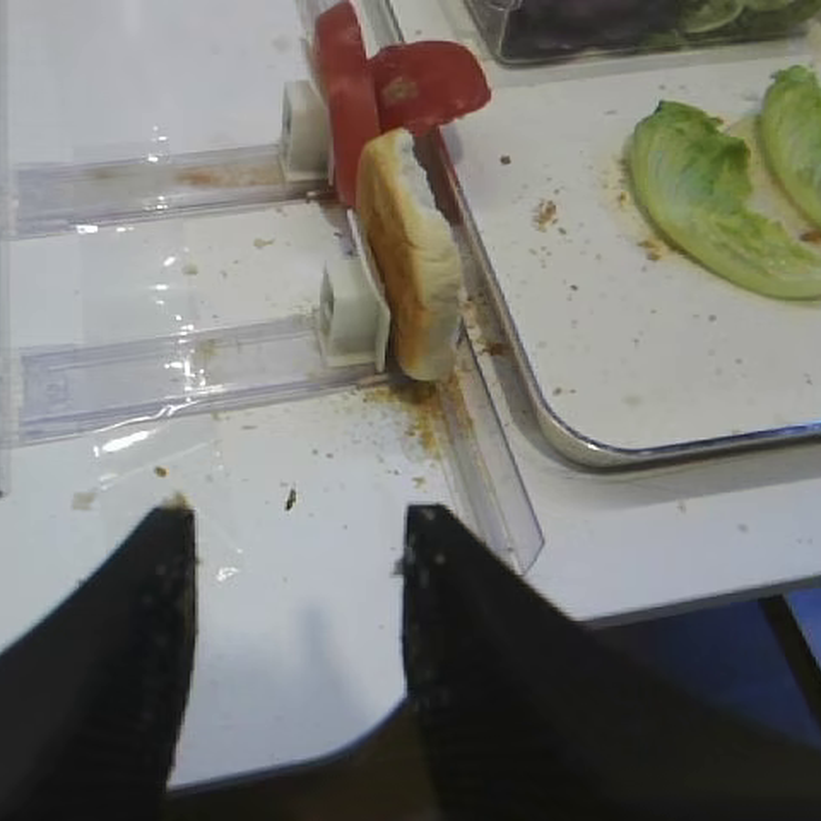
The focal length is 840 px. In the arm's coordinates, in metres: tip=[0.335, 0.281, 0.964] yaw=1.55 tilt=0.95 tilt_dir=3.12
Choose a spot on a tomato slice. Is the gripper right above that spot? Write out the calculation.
Tomato slice: at (431, 84)
Spot straight below the gripper: (290, 752)
Gap right in the picture ≈ 0.059 m
Gap up in the picture ≈ 0.244 m
Picture right, in the arm's axes = (cos(yaw), sin(yaw)) = (cos(1.55), sin(1.55)) = (0.021, 1.000)
Picture up, in the arm's axes = (-sin(yaw), cos(yaw)) = (-1.000, 0.021)
Move = gap right * picture right + gap up * picture up = 0.059 * (0.021, 1.000) + 0.244 * (-1.000, 0.021) = (-0.243, 0.064) m
Goal = tip + move = (0.335, 0.281) + (-0.243, 0.064) = (0.092, 0.345) m
Length of the move = sqrt((-0.243)^2 + 0.064^2) = 0.251 m
Lined up (within 0.02 m)? 0.251 >= 0.02, so no
